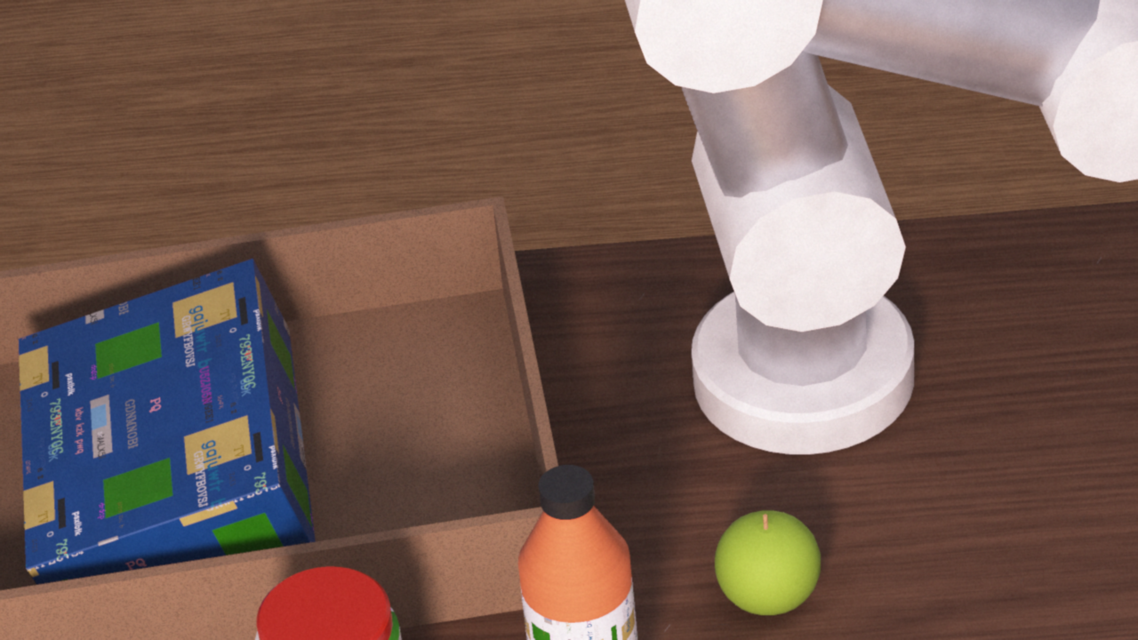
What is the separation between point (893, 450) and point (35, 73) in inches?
77.77

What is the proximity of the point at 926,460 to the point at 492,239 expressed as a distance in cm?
33.0

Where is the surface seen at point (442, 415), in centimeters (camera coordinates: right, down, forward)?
(-8.1, 6.1, 220.7)

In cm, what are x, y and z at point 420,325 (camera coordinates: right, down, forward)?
(-9.8, 0.4, 227.4)

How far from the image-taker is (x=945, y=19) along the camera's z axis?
200.5cm

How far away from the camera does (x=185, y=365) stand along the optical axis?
83.82 inches

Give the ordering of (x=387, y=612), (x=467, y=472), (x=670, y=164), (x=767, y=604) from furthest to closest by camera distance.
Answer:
(x=670, y=164) > (x=467, y=472) > (x=767, y=604) > (x=387, y=612)

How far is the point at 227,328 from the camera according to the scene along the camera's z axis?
2.14 metres

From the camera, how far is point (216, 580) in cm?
202.5

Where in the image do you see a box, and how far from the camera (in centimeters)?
(163, 432), 209.1 centimeters

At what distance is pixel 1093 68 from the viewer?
2.03 metres

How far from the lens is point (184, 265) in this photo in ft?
7.37

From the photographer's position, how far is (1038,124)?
371.5cm

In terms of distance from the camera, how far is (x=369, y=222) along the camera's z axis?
224.5cm

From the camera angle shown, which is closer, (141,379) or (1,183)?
(141,379)

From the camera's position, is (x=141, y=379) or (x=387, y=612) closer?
(x=387, y=612)

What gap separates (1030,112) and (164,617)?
189.0cm

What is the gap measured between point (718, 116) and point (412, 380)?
32.8cm
